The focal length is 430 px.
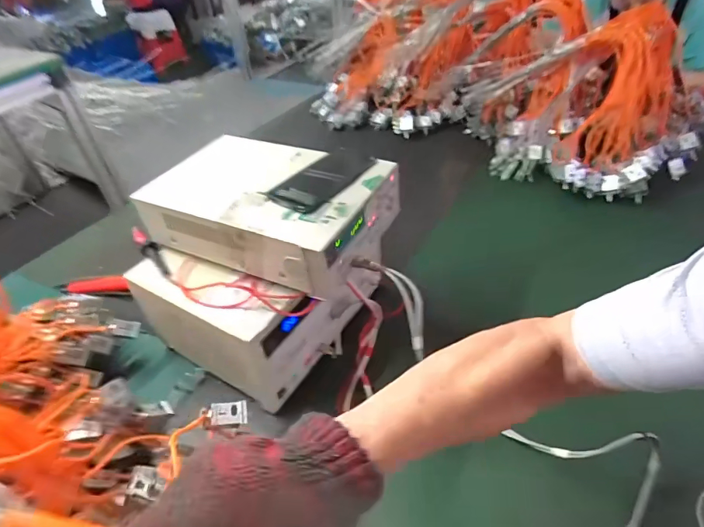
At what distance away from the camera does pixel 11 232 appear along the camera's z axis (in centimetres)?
110.7

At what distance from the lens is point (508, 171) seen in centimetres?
103.1

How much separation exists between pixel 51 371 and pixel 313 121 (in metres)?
0.963

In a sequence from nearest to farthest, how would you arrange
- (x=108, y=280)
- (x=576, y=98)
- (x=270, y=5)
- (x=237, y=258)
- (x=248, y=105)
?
1. (x=237, y=258)
2. (x=108, y=280)
3. (x=576, y=98)
4. (x=248, y=105)
5. (x=270, y=5)

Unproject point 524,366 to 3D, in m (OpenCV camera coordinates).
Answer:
(0.132, 0.080, 0.333)

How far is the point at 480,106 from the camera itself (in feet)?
3.955

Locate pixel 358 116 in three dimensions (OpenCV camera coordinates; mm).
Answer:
(17, -413, 1221)

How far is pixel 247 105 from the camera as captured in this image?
5.488ft

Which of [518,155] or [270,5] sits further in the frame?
[270,5]

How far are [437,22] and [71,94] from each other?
91.4 centimetres

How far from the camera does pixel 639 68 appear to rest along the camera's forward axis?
925mm

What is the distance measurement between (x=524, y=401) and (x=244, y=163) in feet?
1.770

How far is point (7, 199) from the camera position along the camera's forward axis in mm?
1211

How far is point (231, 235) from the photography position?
21.68 inches

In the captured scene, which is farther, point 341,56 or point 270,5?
point 270,5

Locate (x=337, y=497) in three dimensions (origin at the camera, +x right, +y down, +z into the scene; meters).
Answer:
(-0.008, 0.129, 0.238)

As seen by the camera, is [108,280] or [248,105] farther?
[248,105]

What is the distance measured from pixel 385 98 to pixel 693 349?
1212 millimetres

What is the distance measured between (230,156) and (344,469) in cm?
57.1

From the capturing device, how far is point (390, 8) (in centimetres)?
126.9

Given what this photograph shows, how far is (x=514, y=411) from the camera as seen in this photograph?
13.47 inches

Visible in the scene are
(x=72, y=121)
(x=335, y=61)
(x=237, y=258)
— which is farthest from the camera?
(x=335, y=61)

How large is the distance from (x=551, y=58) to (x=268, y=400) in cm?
100.6
